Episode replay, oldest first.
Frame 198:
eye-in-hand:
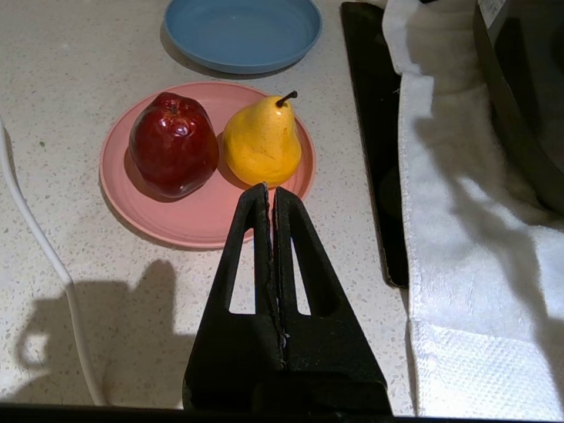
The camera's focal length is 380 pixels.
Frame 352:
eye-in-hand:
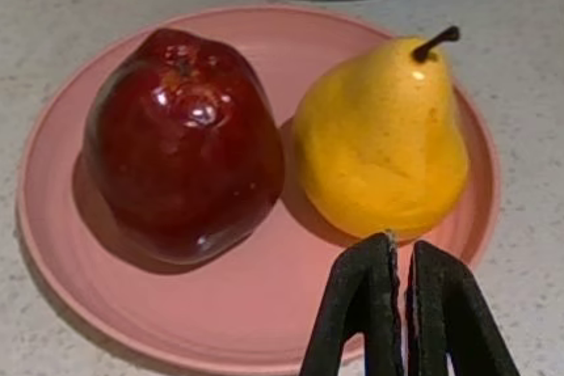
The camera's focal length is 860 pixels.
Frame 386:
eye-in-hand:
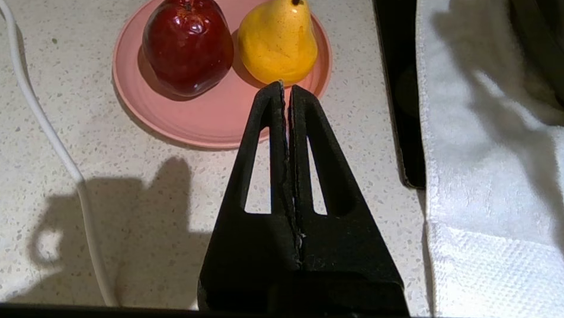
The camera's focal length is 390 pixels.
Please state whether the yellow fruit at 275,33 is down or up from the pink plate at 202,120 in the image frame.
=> up
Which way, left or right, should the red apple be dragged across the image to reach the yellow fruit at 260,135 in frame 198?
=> right
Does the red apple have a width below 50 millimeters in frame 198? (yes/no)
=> No.
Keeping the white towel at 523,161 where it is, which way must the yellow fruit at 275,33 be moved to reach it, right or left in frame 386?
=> right
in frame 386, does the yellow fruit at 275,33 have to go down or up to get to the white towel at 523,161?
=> down
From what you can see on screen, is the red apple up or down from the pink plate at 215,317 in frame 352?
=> up
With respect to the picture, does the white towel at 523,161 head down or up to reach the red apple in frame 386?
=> up
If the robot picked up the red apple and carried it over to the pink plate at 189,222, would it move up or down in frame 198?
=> down
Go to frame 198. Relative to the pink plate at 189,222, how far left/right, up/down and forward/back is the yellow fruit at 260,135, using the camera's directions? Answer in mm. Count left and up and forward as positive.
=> (-60, 70, -29)
